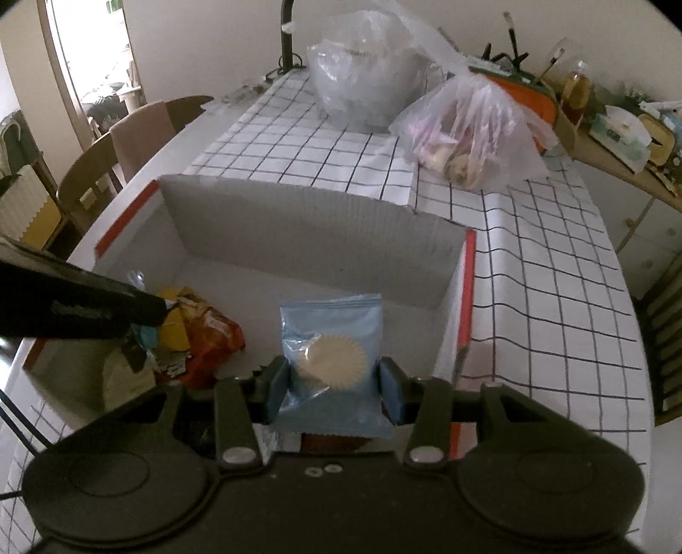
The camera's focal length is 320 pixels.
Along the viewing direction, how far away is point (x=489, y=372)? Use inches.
I'd say 9.6 inches.

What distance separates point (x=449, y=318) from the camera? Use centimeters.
That's 20.5 centimeters.

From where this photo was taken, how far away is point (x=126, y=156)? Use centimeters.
It's about 56.9 centimeters away.

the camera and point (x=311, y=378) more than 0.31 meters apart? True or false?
false

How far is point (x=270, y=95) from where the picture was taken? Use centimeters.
Around 57.6 centimeters.

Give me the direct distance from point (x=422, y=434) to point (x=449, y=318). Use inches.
Estimated: 6.1 inches.

